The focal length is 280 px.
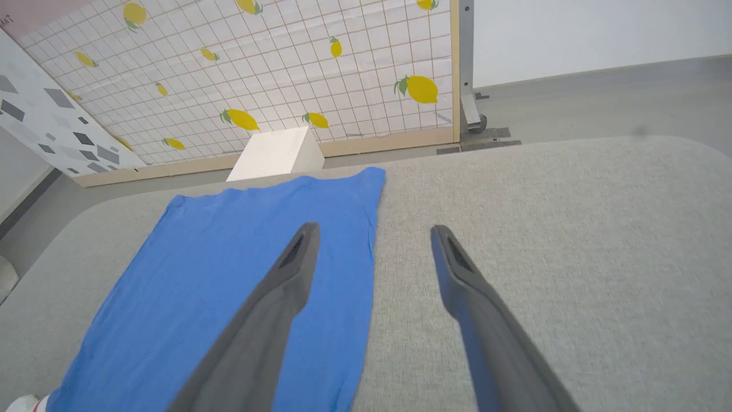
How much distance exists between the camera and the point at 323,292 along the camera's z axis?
286mm

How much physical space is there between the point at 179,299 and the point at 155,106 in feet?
2.973

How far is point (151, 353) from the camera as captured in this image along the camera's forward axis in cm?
28.8

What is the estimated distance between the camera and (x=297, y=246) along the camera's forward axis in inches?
3.72

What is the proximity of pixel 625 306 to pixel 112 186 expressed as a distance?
5.962ft

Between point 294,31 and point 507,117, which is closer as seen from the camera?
point 294,31

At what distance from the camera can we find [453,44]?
2.278 feet

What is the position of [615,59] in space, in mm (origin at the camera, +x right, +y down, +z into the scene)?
(774, -448, 844)

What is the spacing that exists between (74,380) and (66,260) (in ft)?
0.839

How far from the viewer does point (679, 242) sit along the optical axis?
242 millimetres

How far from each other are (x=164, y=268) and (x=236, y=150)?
0.786 m

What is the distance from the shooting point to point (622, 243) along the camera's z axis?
0.826 ft

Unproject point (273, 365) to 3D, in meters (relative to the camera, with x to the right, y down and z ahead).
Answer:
(-0.022, 0.039, 0.067)

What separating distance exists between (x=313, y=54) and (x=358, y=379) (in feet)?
2.509

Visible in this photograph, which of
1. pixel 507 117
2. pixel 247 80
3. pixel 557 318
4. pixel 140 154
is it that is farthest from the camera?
pixel 140 154

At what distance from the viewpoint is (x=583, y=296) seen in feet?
0.756

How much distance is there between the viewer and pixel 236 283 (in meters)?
0.319

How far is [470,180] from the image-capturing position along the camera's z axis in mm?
345

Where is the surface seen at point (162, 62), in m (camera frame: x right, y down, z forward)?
(-0.597, -0.416, 0.809)

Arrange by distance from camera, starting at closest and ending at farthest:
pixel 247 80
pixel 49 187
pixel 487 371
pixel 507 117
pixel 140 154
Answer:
pixel 487 371 → pixel 247 80 → pixel 507 117 → pixel 140 154 → pixel 49 187

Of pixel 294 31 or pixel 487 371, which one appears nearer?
pixel 487 371

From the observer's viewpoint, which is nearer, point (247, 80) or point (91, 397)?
point (91, 397)

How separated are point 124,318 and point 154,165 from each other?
1095 mm
